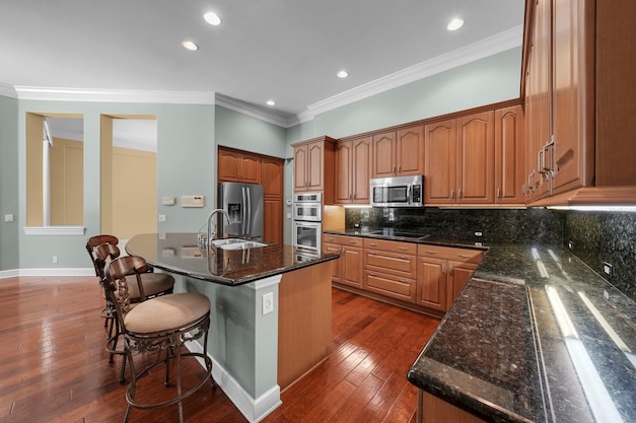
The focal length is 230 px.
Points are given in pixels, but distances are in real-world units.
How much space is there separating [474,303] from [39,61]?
18.4ft

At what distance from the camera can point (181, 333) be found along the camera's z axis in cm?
133

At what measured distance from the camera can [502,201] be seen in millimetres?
2540

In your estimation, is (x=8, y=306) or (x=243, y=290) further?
(x=8, y=306)

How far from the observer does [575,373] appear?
591mm

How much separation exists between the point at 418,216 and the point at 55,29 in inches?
194

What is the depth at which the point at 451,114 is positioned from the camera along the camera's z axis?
2822 millimetres

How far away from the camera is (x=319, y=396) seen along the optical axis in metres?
1.59

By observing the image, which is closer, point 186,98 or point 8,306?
point 8,306

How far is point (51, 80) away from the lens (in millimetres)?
3811

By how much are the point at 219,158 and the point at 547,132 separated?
448 cm

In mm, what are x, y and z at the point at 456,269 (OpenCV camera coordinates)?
(1480, 615, 2475)

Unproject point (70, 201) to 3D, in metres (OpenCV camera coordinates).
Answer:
(-6.43, -0.26, 6.18)

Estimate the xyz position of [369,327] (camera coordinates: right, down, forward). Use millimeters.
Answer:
(559, 1243, 2515)

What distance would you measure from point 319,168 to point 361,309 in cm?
221

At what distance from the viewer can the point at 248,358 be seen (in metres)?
1.44

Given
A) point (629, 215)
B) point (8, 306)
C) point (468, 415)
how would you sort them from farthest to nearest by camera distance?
point (8, 306), point (629, 215), point (468, 415)

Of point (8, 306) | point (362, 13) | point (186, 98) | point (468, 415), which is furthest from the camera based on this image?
point (186, 98)

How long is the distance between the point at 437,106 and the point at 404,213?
1.55 meters

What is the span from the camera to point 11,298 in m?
3.17

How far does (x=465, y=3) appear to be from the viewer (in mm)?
2227

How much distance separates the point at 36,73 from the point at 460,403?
19.8 feet

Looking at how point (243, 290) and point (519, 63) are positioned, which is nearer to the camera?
point (243, 290)
